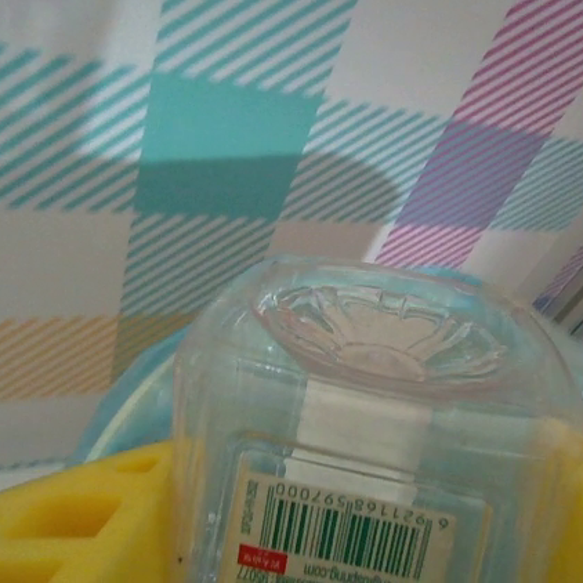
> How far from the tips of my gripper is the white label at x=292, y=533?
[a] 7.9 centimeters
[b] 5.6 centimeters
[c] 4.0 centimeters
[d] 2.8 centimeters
[d] 2.8 centimeters
